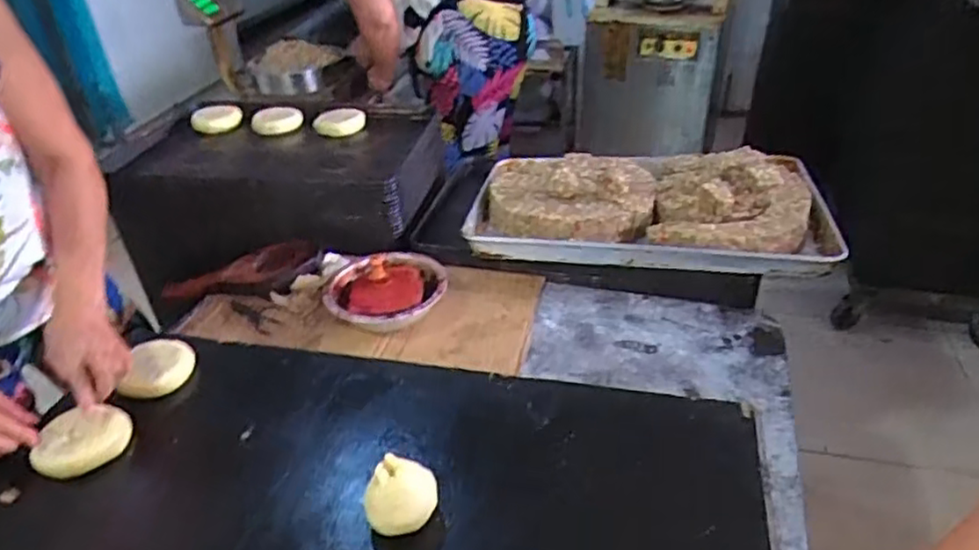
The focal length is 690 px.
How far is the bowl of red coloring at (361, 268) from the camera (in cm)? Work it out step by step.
Edges: (333, 315), (444, 267)
Physical span ≈ 18.9 cm
Span in pixels = √((444 − 333)² + (315 − 267)²) = 121 px
Depth = focal length × physical span ÷ span in pixels = 690 × 18.9 ÷ 121 = 107.8 cm
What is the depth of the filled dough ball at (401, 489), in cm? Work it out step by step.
Edges: (392, 452), (392, 536)
Physical span ≈ 9.0 cm
Span in pixels = 536 − 452 = 84 px
Depth = focal length × physical span ÷ span in pixels = 690 × 9.0 ÷ 84 = 73.9 cm
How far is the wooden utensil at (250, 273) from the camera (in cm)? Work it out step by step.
Edges: (165, 298), (314, 242)
Physical span ≈ 26.6 cm
Span in pixels = √((314 − 165)² + (298 − 242)²) = 159 px
Depth = focal length × physical span ÷ span in pixels = 690 × 26.6 ÷ 159 = 115.4 cm
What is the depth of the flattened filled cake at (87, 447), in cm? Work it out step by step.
Edges: (30, 465), (130, 415)
Physical span ≈ 13.5 cm
Span in pixels = √((130 − 30)² + (465 − 415)²) = 112 px
Depth = focal length × physical span ÷ span in pixels = 690 × 13.5 ÷ 112 = 83.2 cm
